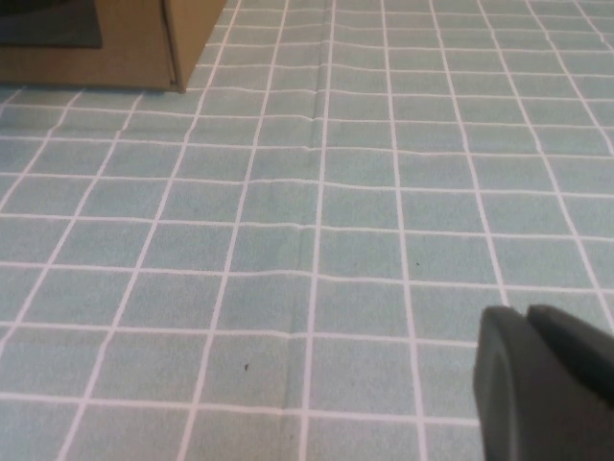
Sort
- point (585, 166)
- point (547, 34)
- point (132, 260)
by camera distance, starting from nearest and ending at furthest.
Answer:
point (132, 260) < point (585, 166) < point (547, 34)

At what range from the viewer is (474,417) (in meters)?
0.241

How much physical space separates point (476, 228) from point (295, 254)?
10.4 centimetres

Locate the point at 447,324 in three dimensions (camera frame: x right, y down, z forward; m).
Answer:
(0.070, 0.041, 0.277)

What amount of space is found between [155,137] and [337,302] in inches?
7.50

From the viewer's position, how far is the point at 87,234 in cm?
32.7

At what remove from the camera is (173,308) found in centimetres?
28.6

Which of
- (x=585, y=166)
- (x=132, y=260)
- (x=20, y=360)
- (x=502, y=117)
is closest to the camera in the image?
(x=20, y=360)

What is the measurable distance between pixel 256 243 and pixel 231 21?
306 mm

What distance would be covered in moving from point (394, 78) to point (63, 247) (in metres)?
0.279

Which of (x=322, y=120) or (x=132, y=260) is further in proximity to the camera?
(x=322, y=120)

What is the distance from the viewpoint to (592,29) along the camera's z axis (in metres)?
0.520

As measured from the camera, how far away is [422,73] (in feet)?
1.519

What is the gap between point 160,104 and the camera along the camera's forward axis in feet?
1.417

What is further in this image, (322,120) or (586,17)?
(586,17)

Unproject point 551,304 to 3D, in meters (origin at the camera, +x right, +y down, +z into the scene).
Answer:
(0.123, 0.033, 0.285)

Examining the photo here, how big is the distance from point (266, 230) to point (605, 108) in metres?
0.271

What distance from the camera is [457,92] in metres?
0.440

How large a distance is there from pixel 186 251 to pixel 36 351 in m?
0.088

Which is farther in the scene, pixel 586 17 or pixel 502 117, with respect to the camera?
pixel 586 17

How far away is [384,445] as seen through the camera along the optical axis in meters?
0.232

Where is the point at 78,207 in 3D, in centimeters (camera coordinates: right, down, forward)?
(-13.1, -1.7, 34.5)

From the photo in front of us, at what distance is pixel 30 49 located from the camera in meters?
0.426
